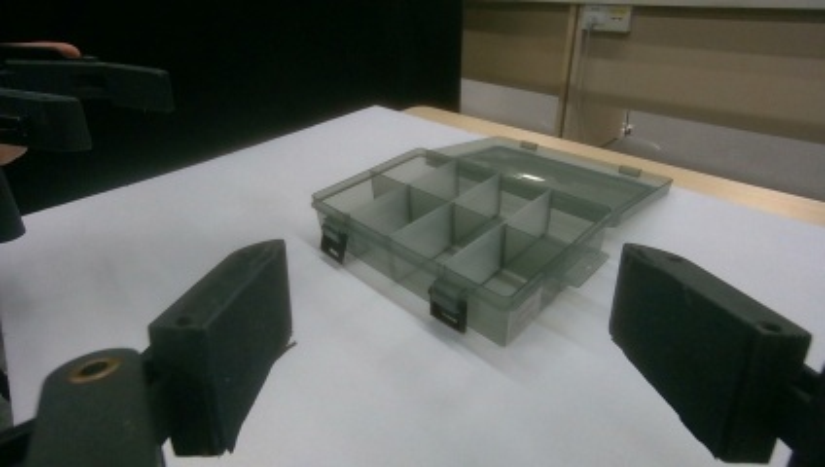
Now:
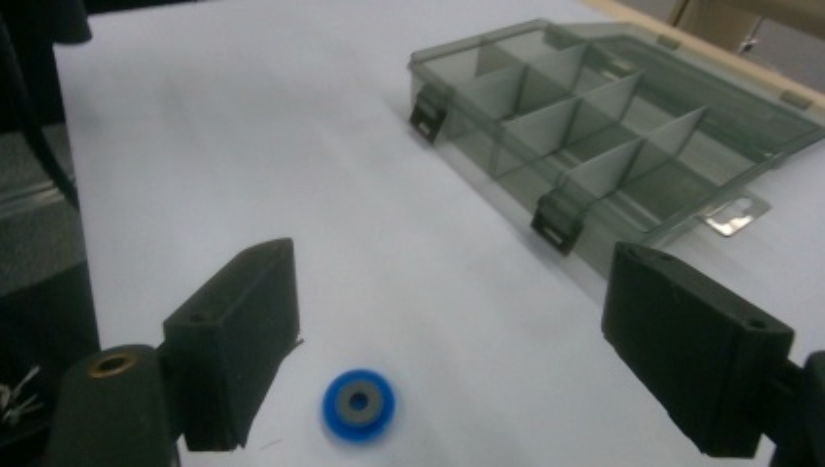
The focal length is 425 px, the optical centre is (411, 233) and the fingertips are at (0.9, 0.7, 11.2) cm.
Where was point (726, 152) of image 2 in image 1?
[580, 221]
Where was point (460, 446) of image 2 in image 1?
out of view
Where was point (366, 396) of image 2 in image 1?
out of view
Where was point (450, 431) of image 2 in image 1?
out of view
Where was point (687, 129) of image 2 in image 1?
[544, 209]
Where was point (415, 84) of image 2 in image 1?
[320, 218]
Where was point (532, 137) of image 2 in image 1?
[421, 241]
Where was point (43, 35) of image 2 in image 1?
out of view
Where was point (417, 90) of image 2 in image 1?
[322, 222]
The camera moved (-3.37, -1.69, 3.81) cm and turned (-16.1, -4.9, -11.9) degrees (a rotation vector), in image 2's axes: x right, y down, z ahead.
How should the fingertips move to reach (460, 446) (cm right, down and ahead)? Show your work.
Match in image 1: out of view, so can't triangulate
Estimated depth ~ 16.6 cm
Right of the camera = (x - centre x) * depth / focal length = (460 - 411) * 16.6 / 425 = 1.9 cm
Down from the camera = (y - centre y) * depth / focal length = (446 - 233) * 16.6 / 425 = 8.3 cm
Offset = (right, down, depth) - fingertips = (1.9, 8.3, 16.6) - (0.9, 0.7, 11.2) = (1.0, 7.6, 5.4) cm
Between the fingers? no
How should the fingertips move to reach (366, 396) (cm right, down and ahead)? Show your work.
Match in image 1: out of view, so can't triangulate
Estimated depth ~ 17.5 cm
Right of the camera = (x - centre x) * depth / focal length = (366 - 411) * 17.5 / 425 = -1.9 cm
Down from the camera = (y - centre y) * depth / focal length = (396 - 233) * 17.5 / 425 = 6.7 cm
Offset = (right, down, depth) - fingertips = (-1.9, 6.7, 17.5) - (0.9, 0.7, 11.2) = (-2.8, 6.0, 6.3) cm
Between the fingers? no
